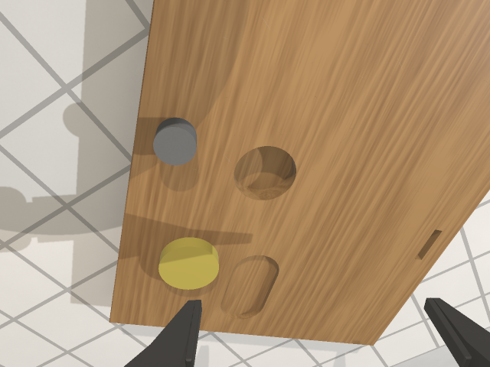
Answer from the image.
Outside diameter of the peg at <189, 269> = 2.9 cm
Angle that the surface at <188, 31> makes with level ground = 0 degrees
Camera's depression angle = 57 degrees
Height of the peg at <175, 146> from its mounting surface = 0.9 cm
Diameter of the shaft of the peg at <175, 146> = 1.6 cm
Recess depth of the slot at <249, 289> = 0.3 cm
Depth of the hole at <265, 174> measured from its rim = 0.9 cm
